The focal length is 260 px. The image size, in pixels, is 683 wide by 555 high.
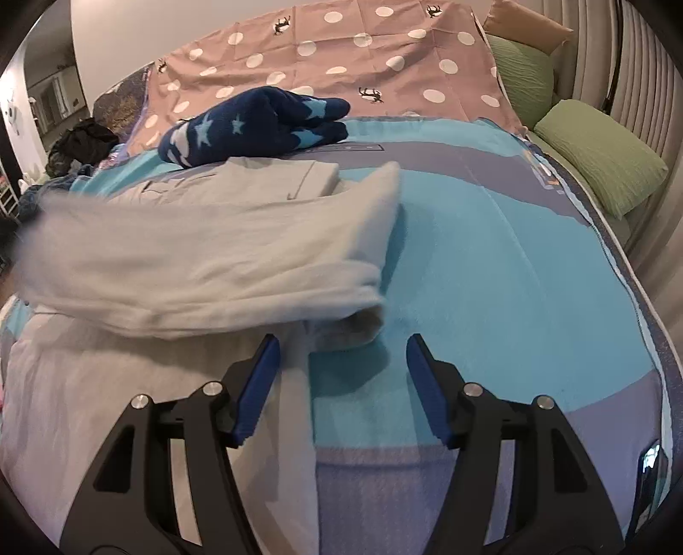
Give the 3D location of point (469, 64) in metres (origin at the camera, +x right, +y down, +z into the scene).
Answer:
(0.446, -0.723, 0.622)

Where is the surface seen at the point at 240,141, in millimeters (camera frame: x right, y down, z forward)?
(-127, -161, 282)

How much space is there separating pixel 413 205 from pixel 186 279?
0.19 meters

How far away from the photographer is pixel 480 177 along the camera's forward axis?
0.929 feet

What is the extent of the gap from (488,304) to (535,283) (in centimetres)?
6.5

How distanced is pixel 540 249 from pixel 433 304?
0.16 m

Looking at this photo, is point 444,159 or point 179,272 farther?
point 444,159

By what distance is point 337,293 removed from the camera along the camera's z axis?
0.12m

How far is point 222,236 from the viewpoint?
0.591 ft

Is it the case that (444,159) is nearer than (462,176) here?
No

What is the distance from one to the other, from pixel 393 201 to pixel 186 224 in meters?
0.17

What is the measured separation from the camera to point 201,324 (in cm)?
11.9

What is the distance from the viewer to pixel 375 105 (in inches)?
23.91

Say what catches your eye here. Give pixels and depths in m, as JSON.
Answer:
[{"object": "pink dotted blanket", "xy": [342, 51], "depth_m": 0.674}, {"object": "navy star-patterned garment", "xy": [257, 124], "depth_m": 0.265}, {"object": "blue bed cover", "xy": [513, 264], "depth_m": 0.180}, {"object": "light grey shirt", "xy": [179, 264], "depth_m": 0.155}]

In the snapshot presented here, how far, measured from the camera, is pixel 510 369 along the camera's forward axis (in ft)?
0.40

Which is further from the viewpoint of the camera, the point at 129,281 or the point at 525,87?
the point at 525,87

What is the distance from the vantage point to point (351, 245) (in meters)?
0.14

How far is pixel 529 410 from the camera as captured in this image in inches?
2.41
